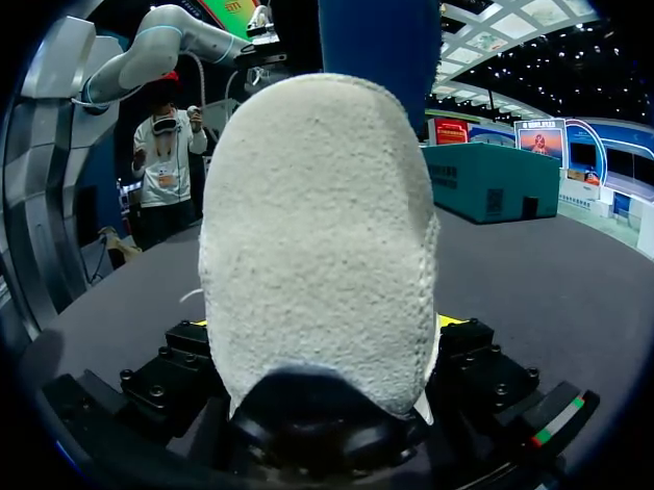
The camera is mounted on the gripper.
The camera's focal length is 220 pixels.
**Give the depth of the surface at (396, 136) relative to the camera. Measure in inches.**
1.8 inches

**Judging by depth only, is the surface at (498, 187) nearer to the viewer than the surface at (443, 268)?**
no

**What depth would a depth sensor at the camera report for the surface at (455, 257)? Measure in inches.**
8.7 inches

**What is the distance between the camera and the surface at (291, 350)? Measure in inches.**
1.7 inches

**Give me the depth of the surface at (509, 316). Measure in inches.**
4.6 inches

